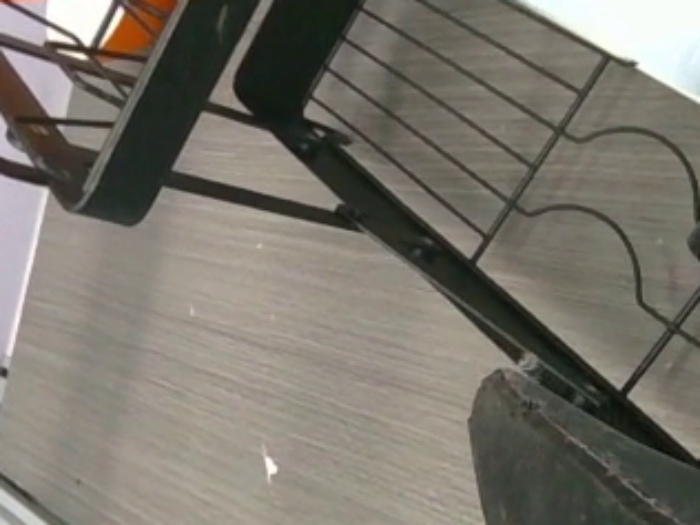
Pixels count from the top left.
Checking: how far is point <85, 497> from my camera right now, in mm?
644 millimetres
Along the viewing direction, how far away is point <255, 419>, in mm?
539 millimetres
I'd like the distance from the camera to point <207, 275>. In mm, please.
591 millimetres
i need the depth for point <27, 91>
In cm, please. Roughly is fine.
28 centimetres
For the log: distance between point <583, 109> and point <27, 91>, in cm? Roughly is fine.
24 centimetres
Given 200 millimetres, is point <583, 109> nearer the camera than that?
nope
